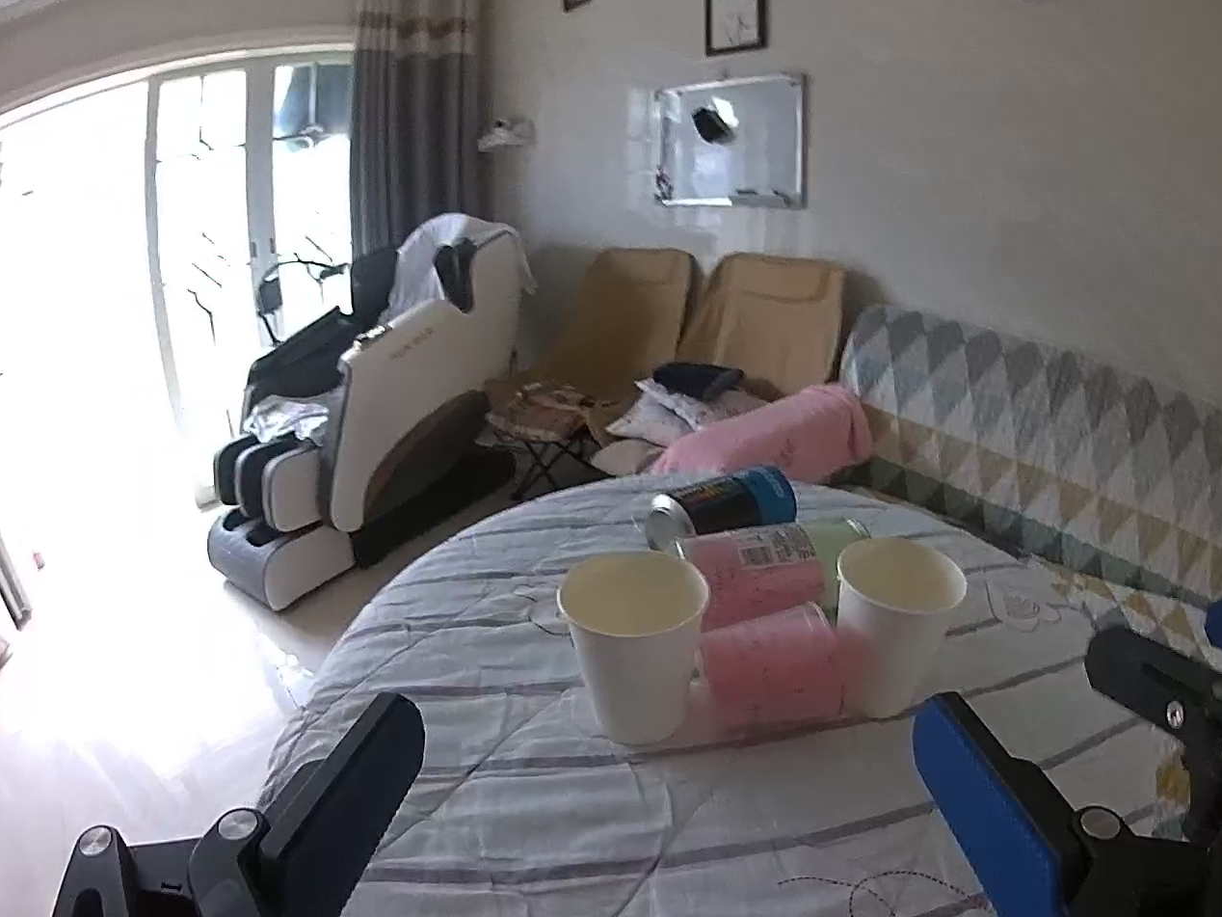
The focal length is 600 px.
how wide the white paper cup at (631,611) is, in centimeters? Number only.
6.0
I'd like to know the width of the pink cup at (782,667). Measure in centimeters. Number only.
7.2
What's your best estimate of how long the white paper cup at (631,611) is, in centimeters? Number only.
9.6
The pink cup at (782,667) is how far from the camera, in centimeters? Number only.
28.2
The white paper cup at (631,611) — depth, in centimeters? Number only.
29.2
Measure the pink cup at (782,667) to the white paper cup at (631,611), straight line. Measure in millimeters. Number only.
79
